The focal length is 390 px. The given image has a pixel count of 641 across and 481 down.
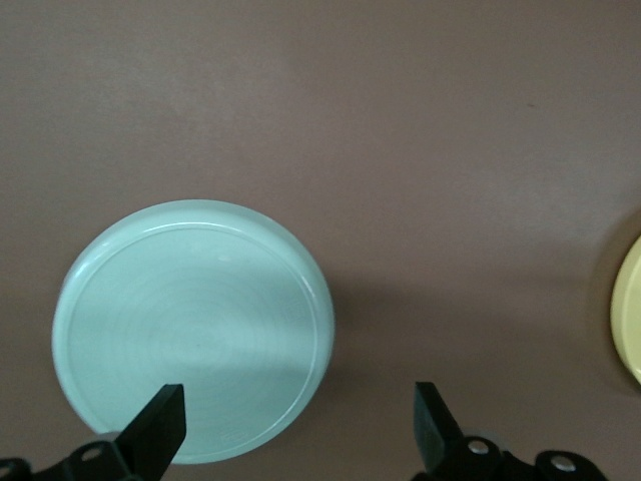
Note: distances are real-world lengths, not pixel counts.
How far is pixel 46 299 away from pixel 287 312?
15.4 cm

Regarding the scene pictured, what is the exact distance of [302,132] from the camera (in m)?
0.258

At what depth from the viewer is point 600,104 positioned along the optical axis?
0.951 feet

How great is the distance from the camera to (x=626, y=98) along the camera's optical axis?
0.960 ft

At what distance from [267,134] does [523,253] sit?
0.687 feet

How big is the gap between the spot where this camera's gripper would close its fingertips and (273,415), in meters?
0.113

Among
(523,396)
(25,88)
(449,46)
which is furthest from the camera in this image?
(523,396)

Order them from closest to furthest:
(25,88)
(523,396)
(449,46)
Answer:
1. (25,88)
2. (449,46)
3. (523,396)

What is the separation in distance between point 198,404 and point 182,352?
1.47 inches

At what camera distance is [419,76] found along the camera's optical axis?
26.6 centimetres

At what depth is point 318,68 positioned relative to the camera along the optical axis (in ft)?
0.835

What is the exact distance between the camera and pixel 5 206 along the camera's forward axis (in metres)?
0.235

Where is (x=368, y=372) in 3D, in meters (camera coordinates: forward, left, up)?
(0.288, -0.033, -0.095)

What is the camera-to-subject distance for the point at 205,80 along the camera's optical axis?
0.244 metres

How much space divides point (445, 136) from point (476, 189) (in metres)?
0.045

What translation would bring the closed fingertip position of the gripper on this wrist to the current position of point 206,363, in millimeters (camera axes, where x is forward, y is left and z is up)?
(86, 65, -14)

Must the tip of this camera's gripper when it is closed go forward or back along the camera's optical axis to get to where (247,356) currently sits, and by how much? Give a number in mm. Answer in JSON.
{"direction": "forward", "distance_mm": 89}

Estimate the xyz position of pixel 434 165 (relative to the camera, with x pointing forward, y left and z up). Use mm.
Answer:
(276, -79, 56)

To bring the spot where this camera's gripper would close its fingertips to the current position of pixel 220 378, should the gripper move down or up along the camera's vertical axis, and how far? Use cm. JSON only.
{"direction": "down", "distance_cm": 2.5}

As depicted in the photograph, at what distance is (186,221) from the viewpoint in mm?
238

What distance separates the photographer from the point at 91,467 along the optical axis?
3.86 inches

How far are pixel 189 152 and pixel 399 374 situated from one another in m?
0.216

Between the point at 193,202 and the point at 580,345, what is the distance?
1.053 ft

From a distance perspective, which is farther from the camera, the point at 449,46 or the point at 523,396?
the point at 523,396

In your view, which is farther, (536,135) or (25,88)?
(536,135)

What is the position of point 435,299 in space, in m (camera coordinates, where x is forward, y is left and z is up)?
(0.289, -0.083, -0.040)

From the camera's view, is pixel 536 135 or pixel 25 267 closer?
pixel 25 267
